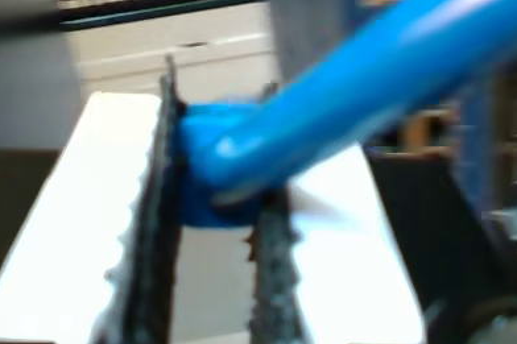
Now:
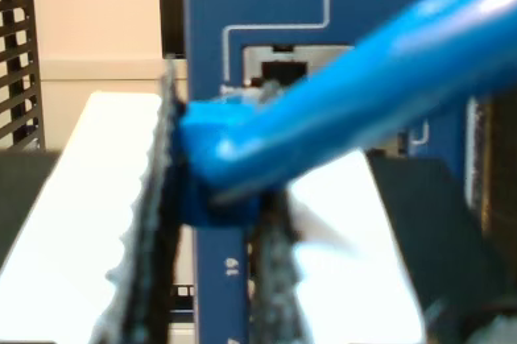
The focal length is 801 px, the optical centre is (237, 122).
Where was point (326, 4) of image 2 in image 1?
out of view
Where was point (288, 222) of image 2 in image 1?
on the gripper
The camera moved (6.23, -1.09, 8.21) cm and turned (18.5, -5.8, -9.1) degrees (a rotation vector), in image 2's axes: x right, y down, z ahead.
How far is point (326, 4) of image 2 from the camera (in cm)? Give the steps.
In image 1: out of view, so can't triangulate
Estimated depth ≈ 13.2 cm
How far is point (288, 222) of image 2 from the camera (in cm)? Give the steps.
In image 1: it moves with the camera, so can't triangulate
Estimated depth ≈ 8.3 cm
